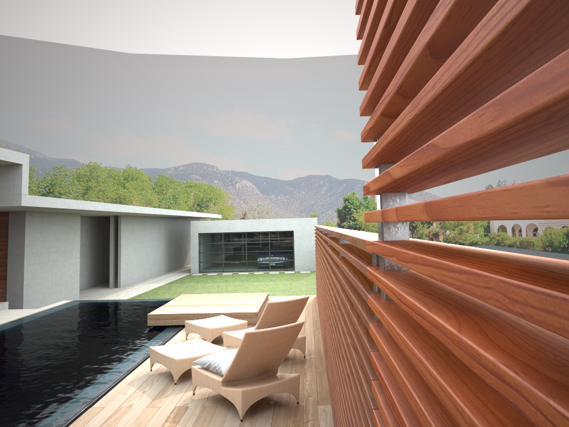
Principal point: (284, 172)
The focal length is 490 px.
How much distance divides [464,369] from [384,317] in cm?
46

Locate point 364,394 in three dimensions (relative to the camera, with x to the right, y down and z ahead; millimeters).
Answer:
(305, 850, 1878)

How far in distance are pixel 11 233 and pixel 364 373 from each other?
14.1 m

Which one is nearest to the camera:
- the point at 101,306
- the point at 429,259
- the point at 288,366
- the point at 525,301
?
the point at 525,301

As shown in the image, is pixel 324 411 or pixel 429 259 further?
pixel 324 411

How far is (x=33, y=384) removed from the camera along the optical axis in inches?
228

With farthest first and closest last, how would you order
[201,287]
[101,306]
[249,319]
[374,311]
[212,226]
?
[212,226] > [201,287] > [101,306] > [249,319] > [374,311]

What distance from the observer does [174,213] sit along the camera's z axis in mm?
23313

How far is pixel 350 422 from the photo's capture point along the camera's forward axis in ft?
8.08

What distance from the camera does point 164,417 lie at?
4655mm

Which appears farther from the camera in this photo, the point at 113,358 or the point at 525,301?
the point at 113,358

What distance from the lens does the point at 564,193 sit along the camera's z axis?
35 centimetres

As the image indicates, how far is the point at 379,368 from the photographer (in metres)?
1.34

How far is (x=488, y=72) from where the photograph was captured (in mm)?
574

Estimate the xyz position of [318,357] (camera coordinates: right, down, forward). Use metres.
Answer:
(0.45, 2.49, 6.59)

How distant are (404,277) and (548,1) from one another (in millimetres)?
936

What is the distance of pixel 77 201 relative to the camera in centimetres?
1344

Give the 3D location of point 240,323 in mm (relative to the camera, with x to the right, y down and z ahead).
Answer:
(-687, 2347, 7634)

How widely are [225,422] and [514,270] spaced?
460 centimetres

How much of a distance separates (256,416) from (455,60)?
473 cm

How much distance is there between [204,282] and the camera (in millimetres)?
21542

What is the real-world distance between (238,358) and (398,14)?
4229mm

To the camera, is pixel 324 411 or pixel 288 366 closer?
pixel 324 411
